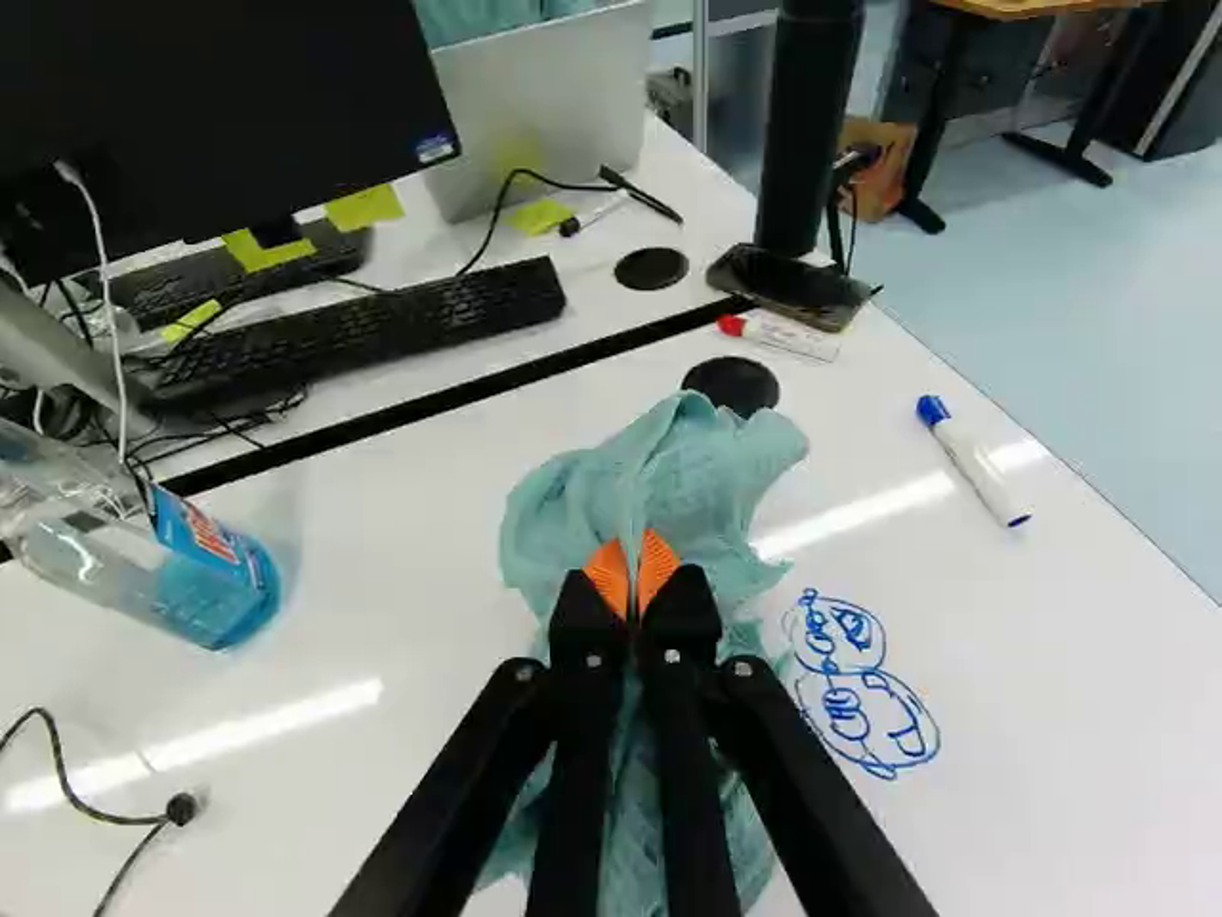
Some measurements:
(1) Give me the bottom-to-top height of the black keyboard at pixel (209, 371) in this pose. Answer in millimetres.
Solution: about 37 millimetres
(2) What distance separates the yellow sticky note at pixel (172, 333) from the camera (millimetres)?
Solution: about 546 millimetres
